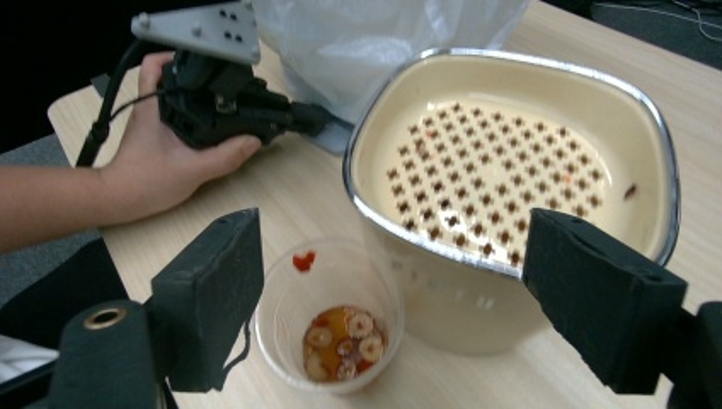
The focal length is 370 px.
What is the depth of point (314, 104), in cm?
34.3
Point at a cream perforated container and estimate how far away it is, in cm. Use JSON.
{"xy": [498, 133], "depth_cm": 21.6}
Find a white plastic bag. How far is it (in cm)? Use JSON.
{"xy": [341, 41], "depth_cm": 25.7}
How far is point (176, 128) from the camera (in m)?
0.265
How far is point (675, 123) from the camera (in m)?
0.360
